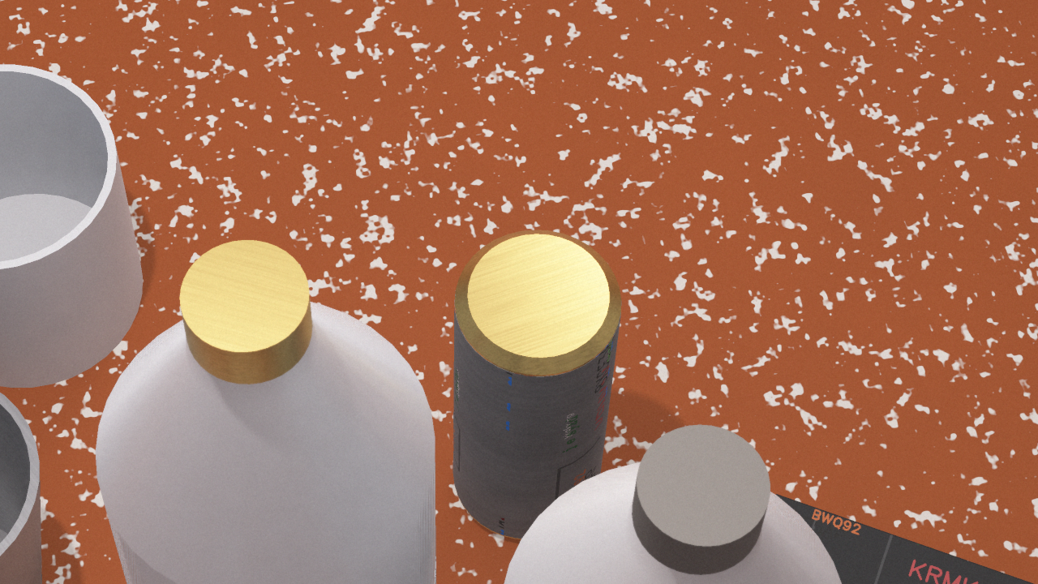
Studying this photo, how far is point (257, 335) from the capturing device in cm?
56.4

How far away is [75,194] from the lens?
36.84 inches

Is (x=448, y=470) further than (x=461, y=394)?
Yes

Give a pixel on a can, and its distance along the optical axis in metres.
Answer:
(530,375), 0.766 metres

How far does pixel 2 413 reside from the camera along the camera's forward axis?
2.634 feet

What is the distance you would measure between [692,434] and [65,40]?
0.50 m

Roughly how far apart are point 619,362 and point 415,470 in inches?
11.66

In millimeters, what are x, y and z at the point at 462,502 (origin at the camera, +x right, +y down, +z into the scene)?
(-20, 75, 879)

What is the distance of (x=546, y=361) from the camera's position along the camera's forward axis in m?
0.77

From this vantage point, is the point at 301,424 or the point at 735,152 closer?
the point at 301,424

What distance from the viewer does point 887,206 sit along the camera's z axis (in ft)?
3.13

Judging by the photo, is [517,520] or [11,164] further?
[11,164]

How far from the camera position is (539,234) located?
0.79m

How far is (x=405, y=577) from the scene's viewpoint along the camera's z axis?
25.63 inches

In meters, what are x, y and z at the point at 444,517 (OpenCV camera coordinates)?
(-0.027, 0.081, 0.883)

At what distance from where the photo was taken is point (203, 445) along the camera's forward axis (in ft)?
1.95

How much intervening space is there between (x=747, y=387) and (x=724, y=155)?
0.10 metres
